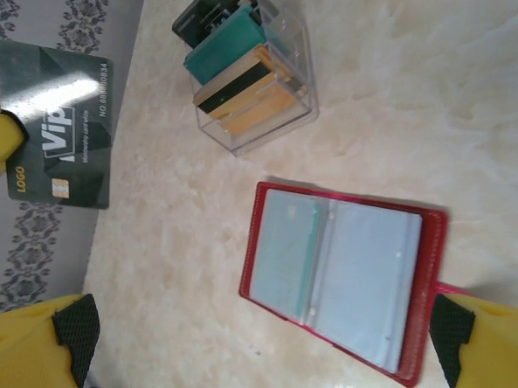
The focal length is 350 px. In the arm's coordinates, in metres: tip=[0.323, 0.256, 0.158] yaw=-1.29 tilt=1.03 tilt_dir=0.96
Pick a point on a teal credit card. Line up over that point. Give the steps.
Teal credit card: at (56, 91)
Going straight down, the gripper lands at: (454, 294)
Gap right in the image ≈ -0.111 m
Gap up in the image ≈ 0.101 m
Image right, in the arm's axes = (cos(yaw), sin(yaw)) = (cos(-1.29), sin(-1.29)) = (0.277, -0.961)
Image up, in the arm's axes = (-sin(yaw), cos(yaw)) = (0.961, 0.277)
Move = gap right × image right + gap up × image up = -0.111 × (0.277, -0.961) + 0.101 × (0.961, 0.277) = (0.066, 0.135) m
Target = tip + move = (0.323, 0.256) + (0.066, 0.135) = (0.389, 0.391) m
Distance to move = √(0.066² + 0.135²) = 0.150 m
Already lined up (within 0.02 m)? 0.150 ≥ 0.02, so no
